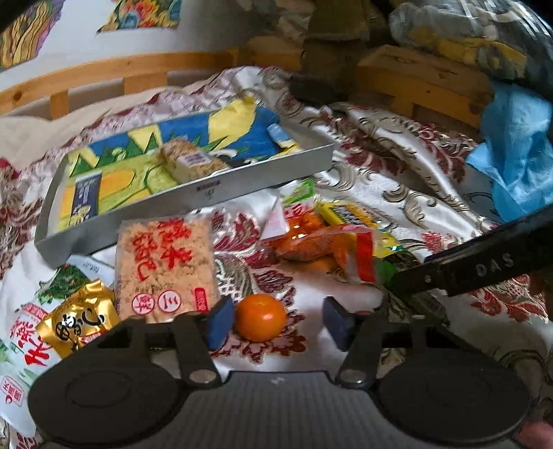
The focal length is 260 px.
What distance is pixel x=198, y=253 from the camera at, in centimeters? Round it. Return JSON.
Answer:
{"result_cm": 18}
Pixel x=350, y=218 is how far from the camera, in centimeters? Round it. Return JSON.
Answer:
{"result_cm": 25}
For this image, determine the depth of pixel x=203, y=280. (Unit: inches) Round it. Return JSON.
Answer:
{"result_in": 7}
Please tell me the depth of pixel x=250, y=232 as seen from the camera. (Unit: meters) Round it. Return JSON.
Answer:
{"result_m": 0.23}
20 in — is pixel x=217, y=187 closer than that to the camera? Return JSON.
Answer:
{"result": true}
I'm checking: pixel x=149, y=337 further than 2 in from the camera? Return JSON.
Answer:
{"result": true}
